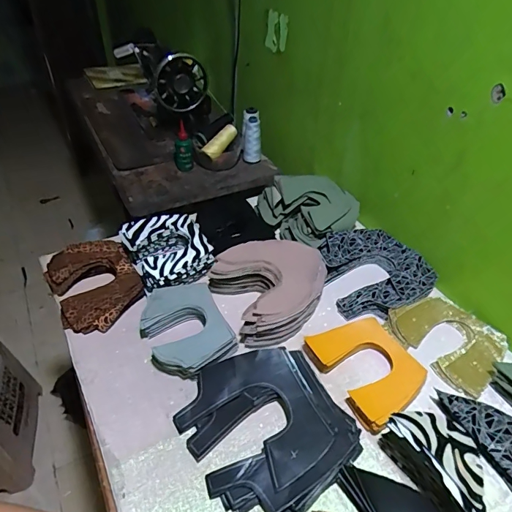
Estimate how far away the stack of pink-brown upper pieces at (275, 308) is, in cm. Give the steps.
Endpoints: (208, 284), (324, 284)
Physical size ≈ 19.8 cm
Size in pixels = 324 − 208 = 116 px
Focal length ≈ 410 px
Depth = focal length × physical size ÷ size in pixels = 410 × 19.8 ÷ 116 = 70.0 cm
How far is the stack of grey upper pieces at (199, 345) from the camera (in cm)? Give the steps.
Endpoints: (155, 289), (200, 369)
Physical size ≈ 14.4 cm
Size in pixels = √((200 − 155)² + (369 − 289)²) = 92 px
Depth = focal length × physical size ÷ size in pixels = 410 × 14.4 ÷ 92 = 64.2 cm
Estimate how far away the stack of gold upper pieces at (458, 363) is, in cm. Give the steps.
Endpoints: (389, 312), (489, 378)
Physical size ≈ 19.0 cm
Size in pixels = √((489 − 389)² + (378 − 312)²) = 120 px
Depth = focal length × physical size ÷ size in pixels = 410 × 19.0 ÷ 120 = 64.9 cm
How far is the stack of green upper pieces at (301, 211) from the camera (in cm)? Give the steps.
Endpoints: (255, 207), (359, 207)
Physical size ≈ 21.2 cm
Size in pixels = 359 − 255 = 104 px
Depth = focal length × physical size ÷ size in pixels = 410 × 21.2 ÷ 104 = 83.6 cm
